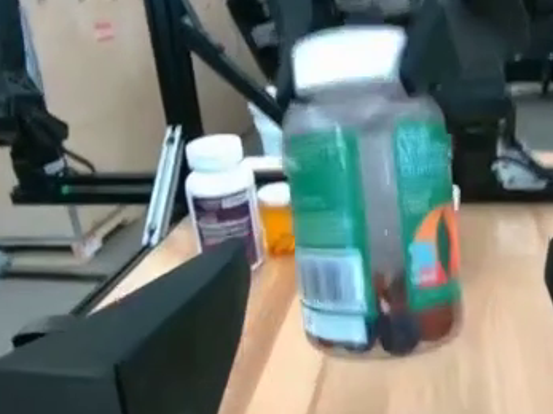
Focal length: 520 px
Query: If the robot picked up the white cap at column 343, row 54, which way would it have to carry it in the image to reach the white bottle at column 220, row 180, down or up?
Result: down
Query: The purple label stays where it is. Does the white cap at column 343, row 54 need to be moved left or right to reach it?
Result: left
Query: Relative to the white cap at column 343, row 54, is the purple label closer to or farther from the camera?
Result: farther
Query: which way does the white bottle need to move to get to the white cap at column 343, row 54? left or right?
Result: right
